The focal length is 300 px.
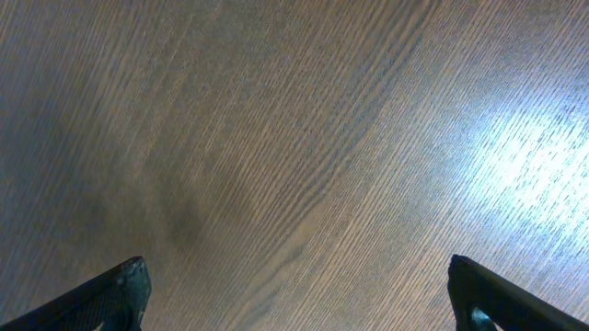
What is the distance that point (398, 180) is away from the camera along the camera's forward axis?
0.664 ft

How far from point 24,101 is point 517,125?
13.84 inches

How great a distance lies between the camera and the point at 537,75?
0.616ft

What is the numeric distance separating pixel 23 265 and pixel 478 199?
34.6 cm

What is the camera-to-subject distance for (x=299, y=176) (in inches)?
8.21

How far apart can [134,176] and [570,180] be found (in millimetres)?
298

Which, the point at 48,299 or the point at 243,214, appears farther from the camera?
the point at 48,299

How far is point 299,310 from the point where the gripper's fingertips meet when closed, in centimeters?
14.2

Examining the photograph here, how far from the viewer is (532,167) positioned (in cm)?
19.3

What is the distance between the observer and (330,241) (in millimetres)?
211

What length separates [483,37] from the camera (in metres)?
0.189

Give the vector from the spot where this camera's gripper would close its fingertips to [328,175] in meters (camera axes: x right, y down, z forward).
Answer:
(0.025, -0.027, 0.112)

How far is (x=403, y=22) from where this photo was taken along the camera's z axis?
7.58 inches

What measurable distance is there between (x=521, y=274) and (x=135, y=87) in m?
0.298

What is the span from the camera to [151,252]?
0.738ft

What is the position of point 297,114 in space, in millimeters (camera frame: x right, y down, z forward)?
(4, -34, 205)

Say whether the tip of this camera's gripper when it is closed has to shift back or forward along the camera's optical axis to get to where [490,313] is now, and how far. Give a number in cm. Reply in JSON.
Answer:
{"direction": "back", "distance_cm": 2.2}

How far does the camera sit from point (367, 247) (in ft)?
0.684

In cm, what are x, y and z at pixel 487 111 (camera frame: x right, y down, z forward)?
(12.7, -3.4, 19.3)

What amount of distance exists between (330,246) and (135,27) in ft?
0.685

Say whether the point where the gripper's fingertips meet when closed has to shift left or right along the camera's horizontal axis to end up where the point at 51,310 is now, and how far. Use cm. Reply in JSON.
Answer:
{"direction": "left", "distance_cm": 5.2}

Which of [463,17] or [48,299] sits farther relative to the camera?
[48,299]

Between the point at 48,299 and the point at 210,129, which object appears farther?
the point at 48,299

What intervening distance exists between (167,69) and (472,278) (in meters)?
0.214

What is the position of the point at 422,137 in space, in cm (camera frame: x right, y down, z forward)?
(8.7, -1.8, 19.8)
